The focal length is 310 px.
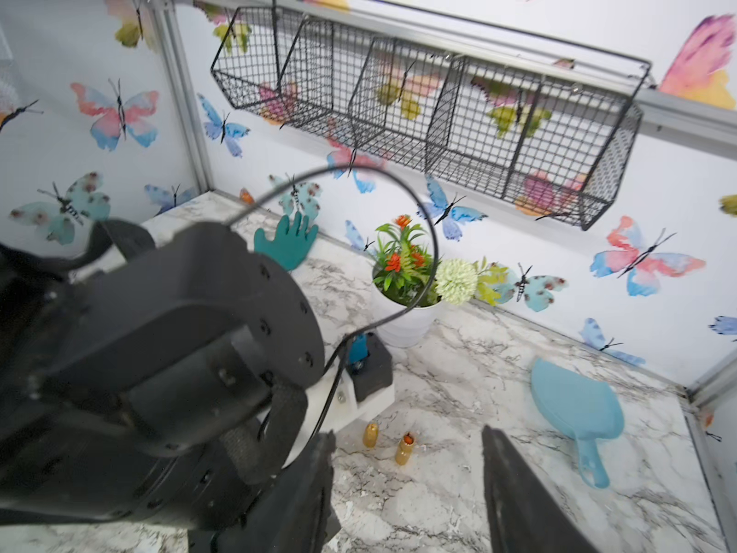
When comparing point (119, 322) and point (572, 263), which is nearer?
point (119, 322)

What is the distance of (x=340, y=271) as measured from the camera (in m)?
0.67

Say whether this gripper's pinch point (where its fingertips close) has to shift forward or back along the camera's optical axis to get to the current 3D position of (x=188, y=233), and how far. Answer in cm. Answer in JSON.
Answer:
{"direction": "forward", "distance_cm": 2.0}

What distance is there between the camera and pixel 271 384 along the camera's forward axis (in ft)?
0.37

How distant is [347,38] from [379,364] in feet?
1.72

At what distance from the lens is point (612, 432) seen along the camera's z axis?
431mm

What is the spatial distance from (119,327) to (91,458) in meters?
0.05

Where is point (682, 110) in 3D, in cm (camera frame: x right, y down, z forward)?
(39.0, -19.2, 34.3)

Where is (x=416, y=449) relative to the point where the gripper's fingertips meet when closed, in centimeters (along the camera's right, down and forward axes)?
(5.7, 16.9, 32.4)

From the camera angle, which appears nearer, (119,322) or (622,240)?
(119,322)

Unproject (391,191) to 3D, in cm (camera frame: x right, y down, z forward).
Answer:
(5.1, -16.5, 63.9)

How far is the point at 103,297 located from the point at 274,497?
0.286ft

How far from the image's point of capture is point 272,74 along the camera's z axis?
61.0 cm

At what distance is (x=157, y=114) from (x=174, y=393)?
812 mm

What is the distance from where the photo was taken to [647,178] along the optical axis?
0.42 metres

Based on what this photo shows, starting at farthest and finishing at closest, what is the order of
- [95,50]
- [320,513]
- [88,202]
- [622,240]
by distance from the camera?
[88,202], [95,50], [622,240], [320,513]

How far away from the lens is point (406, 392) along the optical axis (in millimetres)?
477

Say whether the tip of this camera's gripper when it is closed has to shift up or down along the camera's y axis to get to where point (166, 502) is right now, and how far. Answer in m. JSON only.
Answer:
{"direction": "down", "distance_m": 0.039}

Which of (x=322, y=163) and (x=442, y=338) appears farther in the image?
(x=322, y=163)

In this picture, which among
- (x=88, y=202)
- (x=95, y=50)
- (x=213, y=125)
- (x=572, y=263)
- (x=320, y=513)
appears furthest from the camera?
(x=213, y=125)

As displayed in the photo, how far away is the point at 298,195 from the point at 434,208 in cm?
33.8

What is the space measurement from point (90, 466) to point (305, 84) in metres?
0.60

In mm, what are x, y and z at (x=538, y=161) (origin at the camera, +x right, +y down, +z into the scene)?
(268, -167, 458)

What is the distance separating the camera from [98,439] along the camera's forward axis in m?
0.12

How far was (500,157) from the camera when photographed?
19.08 inches

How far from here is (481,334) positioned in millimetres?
573

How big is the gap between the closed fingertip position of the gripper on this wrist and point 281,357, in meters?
0.05
